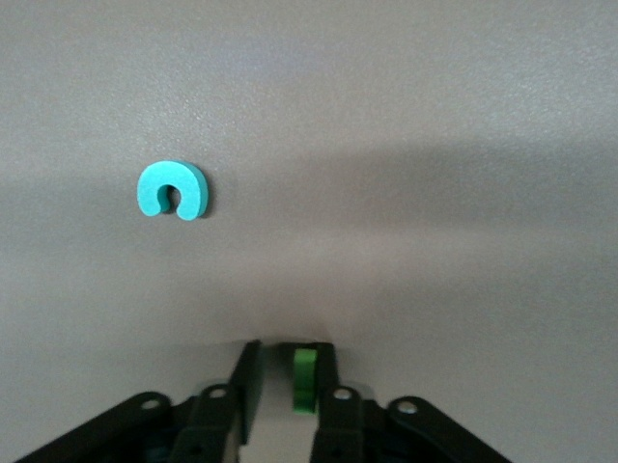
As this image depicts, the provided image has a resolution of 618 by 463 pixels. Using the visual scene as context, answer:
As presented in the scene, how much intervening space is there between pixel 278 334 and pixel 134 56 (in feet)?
0.394

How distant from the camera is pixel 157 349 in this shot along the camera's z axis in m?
0.161

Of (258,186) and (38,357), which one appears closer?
(258,186)

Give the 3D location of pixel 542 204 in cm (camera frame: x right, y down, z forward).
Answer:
(8.5, -1.2, 13.7)

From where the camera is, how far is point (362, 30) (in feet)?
0.424

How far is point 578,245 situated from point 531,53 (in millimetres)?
72

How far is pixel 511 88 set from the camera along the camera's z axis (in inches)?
5.11

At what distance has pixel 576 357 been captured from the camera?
14.9 centimetres

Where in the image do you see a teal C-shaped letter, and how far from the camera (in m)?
[172, 190], 0.144 m

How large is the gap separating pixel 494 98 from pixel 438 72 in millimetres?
22

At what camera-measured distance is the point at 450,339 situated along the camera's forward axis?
15.1 centimetres

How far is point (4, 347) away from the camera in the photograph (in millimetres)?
166

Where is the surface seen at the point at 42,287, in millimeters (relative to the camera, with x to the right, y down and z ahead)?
(-115, 22, 159)

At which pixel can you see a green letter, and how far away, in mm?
(305, 378), 140 mm

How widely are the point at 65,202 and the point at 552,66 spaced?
0.621ft

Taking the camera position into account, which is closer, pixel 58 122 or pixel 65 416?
pixel 58 122

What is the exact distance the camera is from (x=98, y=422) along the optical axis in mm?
101

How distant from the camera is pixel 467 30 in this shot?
5.00 inches

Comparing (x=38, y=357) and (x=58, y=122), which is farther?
(x=38, y=357)
